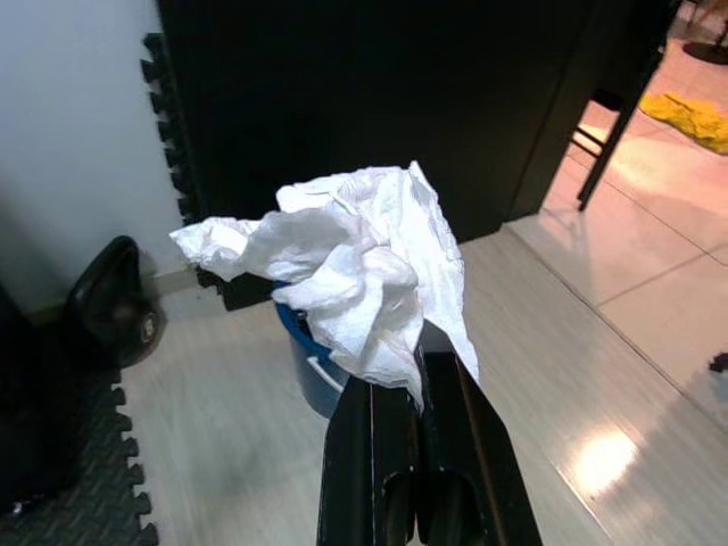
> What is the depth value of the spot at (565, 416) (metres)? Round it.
0.95 m.
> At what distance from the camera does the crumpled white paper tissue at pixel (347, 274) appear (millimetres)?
86 mm.
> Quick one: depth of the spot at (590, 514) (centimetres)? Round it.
82 cm.
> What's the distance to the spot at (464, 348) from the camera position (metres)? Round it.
0.10 m.
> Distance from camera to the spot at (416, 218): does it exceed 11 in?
No.
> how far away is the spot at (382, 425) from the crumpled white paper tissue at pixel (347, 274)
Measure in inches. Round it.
1 in.
